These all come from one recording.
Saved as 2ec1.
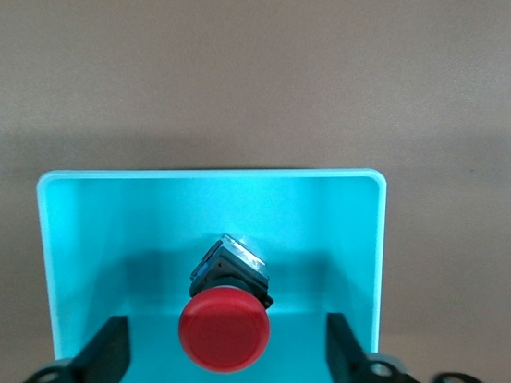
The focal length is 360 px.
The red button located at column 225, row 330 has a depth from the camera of 6 in.
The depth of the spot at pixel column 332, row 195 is 8 in.
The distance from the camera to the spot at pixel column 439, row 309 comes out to 9 in.
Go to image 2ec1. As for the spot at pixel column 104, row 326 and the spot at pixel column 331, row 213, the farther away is the spot at pixel column 331, row 213.
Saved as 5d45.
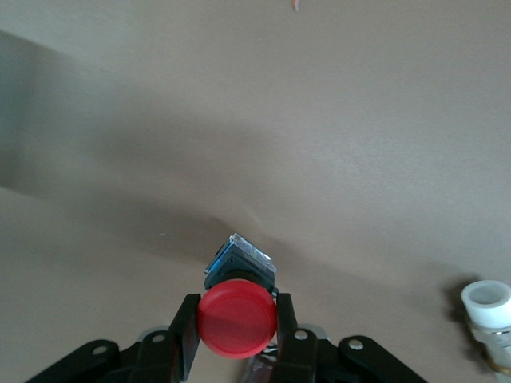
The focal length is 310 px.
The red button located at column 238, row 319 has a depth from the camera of 5 in.
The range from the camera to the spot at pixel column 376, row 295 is 10 in.
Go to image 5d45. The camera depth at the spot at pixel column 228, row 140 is 9 in.
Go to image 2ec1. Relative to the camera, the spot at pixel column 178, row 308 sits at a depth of 9 in.
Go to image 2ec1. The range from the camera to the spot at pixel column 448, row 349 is 9 in.
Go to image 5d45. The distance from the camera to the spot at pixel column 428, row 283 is 10 in.
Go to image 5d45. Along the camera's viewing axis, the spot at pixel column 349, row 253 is 10 in out.
